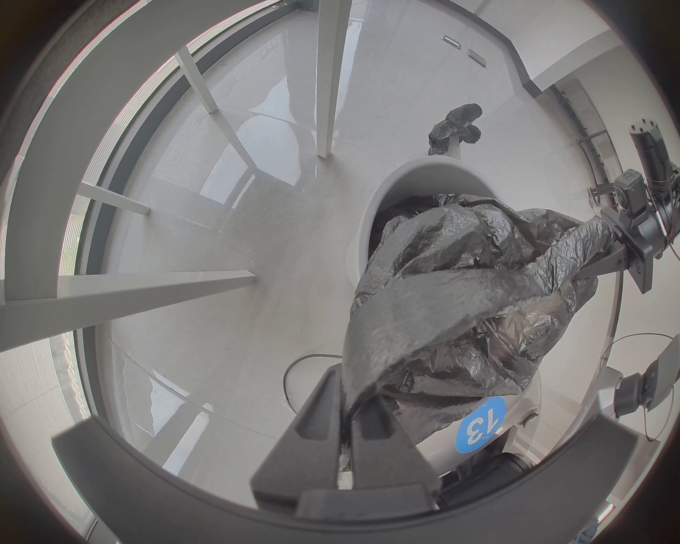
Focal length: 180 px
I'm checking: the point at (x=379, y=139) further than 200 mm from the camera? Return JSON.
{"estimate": true}
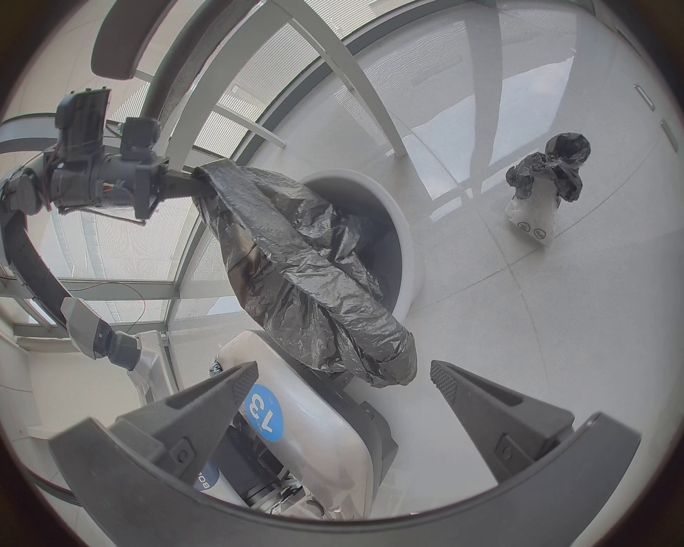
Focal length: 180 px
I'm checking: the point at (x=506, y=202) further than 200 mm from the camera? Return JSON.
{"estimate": true}
